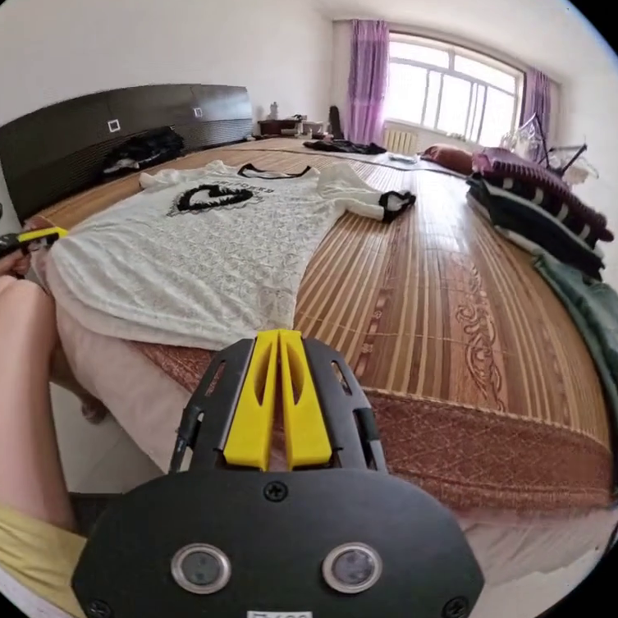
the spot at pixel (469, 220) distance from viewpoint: 48 centimeters
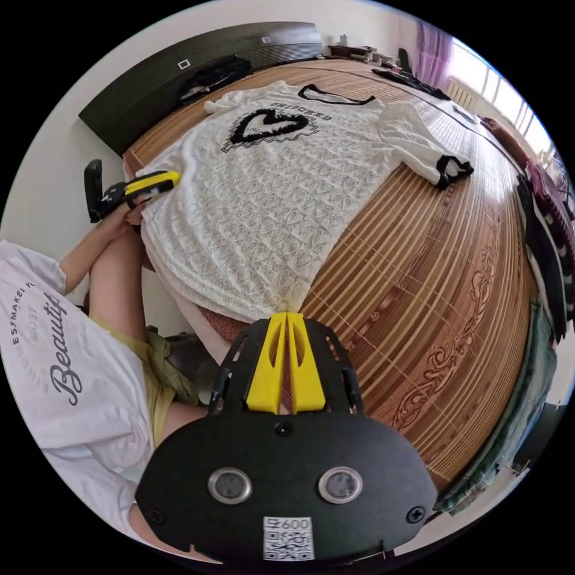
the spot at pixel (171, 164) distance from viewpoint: 20 centimeters
